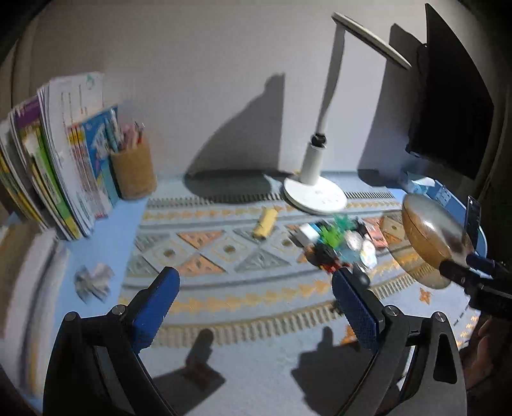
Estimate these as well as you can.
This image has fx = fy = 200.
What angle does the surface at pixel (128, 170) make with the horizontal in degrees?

87

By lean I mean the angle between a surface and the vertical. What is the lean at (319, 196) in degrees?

88

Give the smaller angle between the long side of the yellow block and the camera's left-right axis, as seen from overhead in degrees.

73

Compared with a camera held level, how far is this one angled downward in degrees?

38

